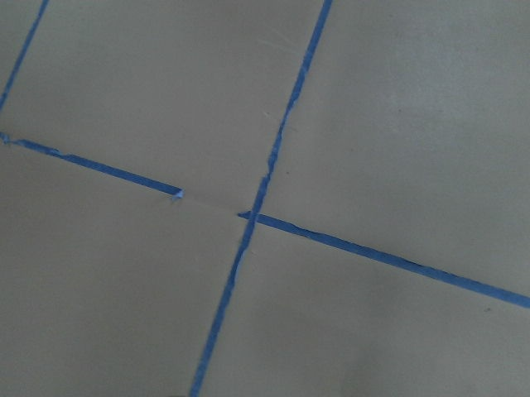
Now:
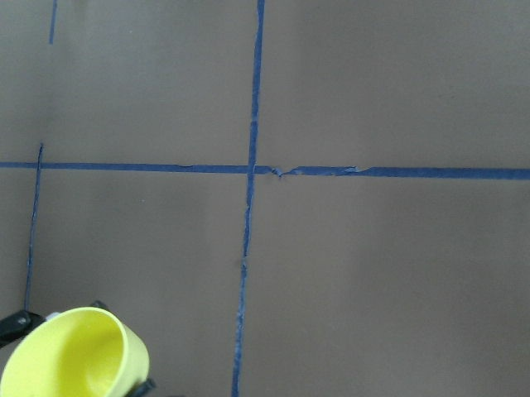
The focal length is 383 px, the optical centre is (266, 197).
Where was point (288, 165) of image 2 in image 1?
[17, 136]
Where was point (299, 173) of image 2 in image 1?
[21, 144]
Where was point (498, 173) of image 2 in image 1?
[142, 180]
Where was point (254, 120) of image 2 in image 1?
[6, 92]
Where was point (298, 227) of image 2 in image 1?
[4, 187]
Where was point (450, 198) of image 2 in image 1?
[109, 191]
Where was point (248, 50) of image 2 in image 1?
[23, 36]
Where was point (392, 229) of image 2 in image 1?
[66, 205]
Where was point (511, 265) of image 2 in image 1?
[127, 248]
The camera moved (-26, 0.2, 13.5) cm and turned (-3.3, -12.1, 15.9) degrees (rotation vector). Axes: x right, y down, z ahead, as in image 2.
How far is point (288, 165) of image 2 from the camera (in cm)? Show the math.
In image 1: (17, 136)
Lens distortion: small
Corrected for the turn = (17, 136) rotated by (3.3, 12.1, -15.9) degrees = (109, 174)
Shift in x = 109 - 288 = -179 px
Pixels from centre = 109 - 266 = -157 px
Depth = (focal length · move right - pixels from centre · move ahead) / shift = (383 · (-26) - (-157) · 13.5) / (-179) = (-9958 - (-2119.5)) / (-179) = -7838.5 / (-179) = 43.8 cm
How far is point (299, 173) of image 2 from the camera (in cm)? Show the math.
In image 1: (21, 144)
Lens distortion: small
Corrected for the turn = (21, 144) rotated by (3.3, 12.1, -15.9) degrees = (114, 180)
Shift in x = 114 - 299 = -185 px
Pixels from centre = 114 - 266 = -152 px
Depth = (focal length · move right - pixels from centre · move ahead) / shift = (383 · (-26) - (-152) · 13.5) / (-185) = (-9958 - (-2052)) / (-185) = -7906 / (-185) = 42.7 cm
